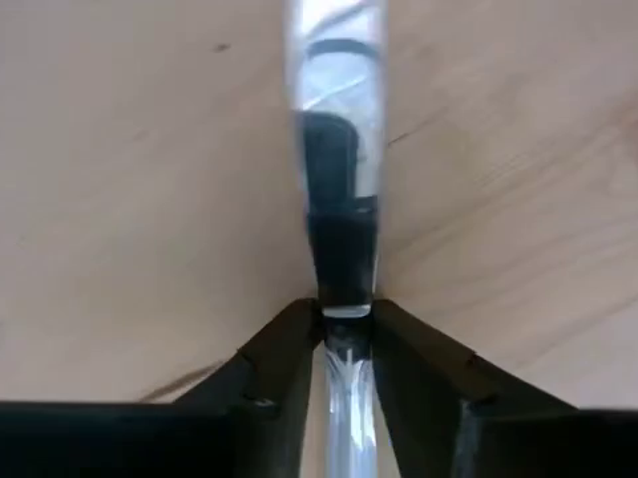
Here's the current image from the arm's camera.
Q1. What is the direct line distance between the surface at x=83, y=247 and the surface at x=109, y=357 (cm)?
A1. 2.8 centimetres

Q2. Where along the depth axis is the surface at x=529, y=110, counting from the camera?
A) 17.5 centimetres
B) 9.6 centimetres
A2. B)

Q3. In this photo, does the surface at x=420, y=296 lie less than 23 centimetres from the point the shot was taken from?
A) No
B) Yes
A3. B)

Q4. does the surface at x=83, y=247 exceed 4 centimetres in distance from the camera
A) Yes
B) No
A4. A)

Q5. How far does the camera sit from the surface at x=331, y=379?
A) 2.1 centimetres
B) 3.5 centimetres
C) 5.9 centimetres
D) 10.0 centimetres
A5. D)

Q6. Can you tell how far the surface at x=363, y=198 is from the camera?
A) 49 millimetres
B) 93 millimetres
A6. B)

